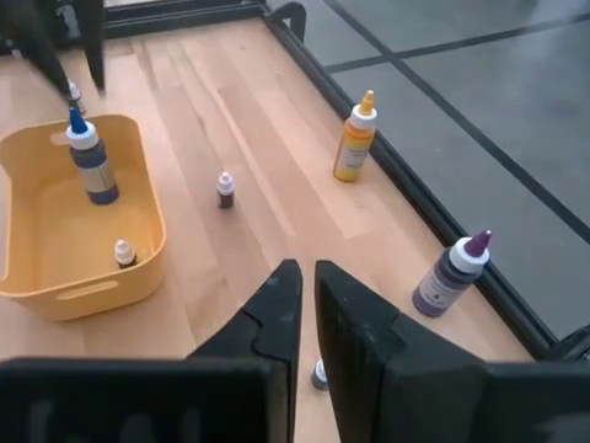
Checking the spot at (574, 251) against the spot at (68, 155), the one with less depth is the spot at (68, 155).
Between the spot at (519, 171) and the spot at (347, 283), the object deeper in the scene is the spot at (519, 171).
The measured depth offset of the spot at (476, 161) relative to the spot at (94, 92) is 1.24m.
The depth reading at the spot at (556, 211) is 1.67m.
